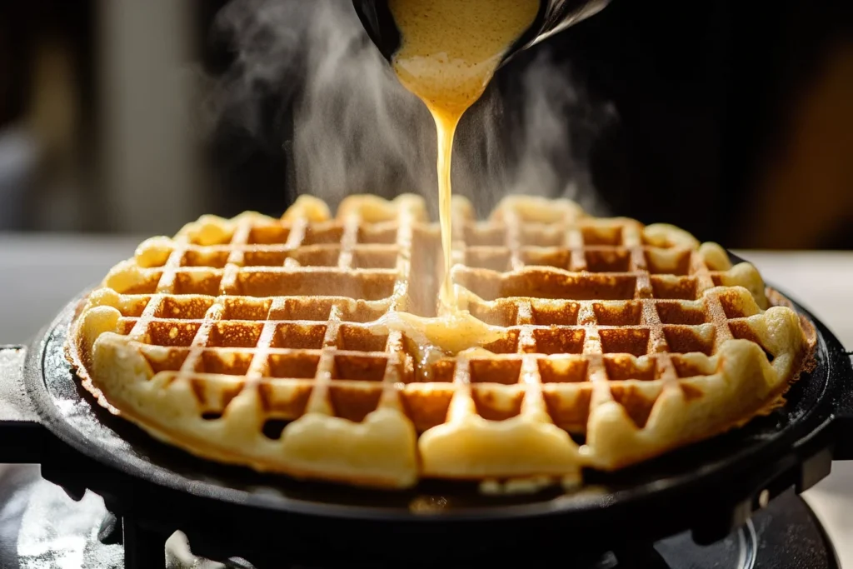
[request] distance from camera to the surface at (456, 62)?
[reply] 37.6 cm
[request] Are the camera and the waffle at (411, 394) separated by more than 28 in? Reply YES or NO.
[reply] NO
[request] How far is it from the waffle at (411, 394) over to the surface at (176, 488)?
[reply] 6.0 cm
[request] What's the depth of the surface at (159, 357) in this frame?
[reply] 35.0 cm
